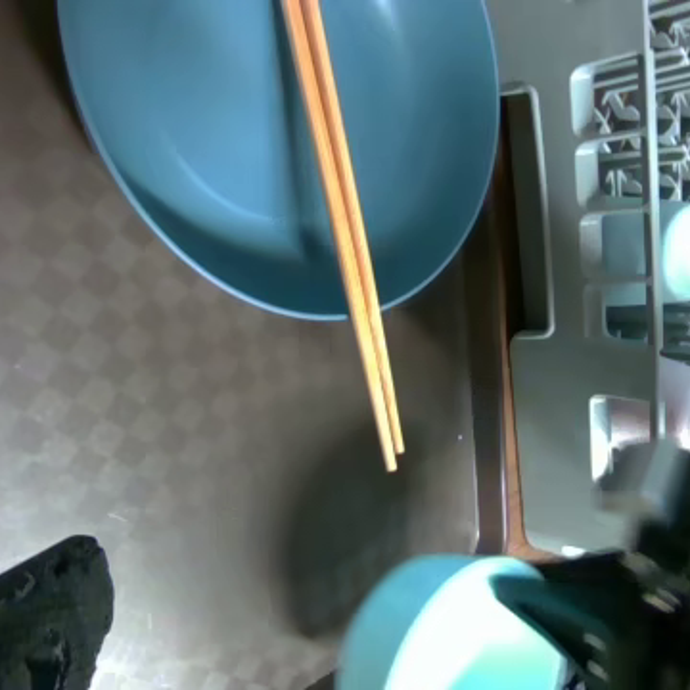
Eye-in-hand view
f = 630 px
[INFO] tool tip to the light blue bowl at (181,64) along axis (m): 0.206
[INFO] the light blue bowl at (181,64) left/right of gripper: left
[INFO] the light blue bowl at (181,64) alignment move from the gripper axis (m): 0.087 to the left, 0.064 up
